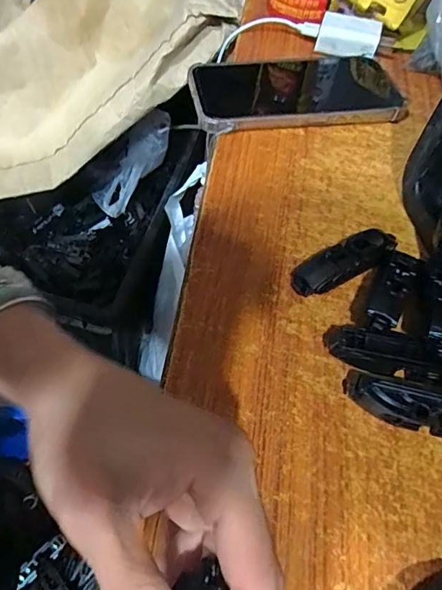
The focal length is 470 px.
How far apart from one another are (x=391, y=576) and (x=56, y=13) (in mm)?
778

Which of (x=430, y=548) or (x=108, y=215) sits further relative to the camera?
(x=108, y=215)

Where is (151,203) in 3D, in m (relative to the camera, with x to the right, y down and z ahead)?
(-0.121, -0.156, 0.795)

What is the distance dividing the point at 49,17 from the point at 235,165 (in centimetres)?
52.5

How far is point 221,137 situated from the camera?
36.9cm

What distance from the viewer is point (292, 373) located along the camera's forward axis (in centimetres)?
26.1

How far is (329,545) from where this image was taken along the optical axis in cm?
21.5

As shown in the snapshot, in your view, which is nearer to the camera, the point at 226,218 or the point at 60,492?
the point at 60,492

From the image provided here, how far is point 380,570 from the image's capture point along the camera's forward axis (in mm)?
212

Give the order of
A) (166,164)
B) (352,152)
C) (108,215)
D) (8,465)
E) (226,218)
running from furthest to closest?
(166,164) > (108,215) > (8,465) > (352,152) > (226,218)

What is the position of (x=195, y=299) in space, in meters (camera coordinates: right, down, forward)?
(-0.017, 0.003, 0.283)

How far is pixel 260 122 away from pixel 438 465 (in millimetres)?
265

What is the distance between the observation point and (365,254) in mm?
298

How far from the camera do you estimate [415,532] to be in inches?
8.79

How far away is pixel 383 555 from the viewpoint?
216 millimetres

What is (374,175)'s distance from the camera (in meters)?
0.36

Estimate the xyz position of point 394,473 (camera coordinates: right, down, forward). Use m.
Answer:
(0.082, 0.086, 0.238)

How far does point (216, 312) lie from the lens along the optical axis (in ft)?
0.91

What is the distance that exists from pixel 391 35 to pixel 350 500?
1.393 ft

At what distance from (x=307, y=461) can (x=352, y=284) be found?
0.12m

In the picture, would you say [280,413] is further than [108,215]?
No

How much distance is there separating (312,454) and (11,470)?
488mm

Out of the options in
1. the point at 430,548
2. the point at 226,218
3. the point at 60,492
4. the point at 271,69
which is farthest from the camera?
the point at 271,69
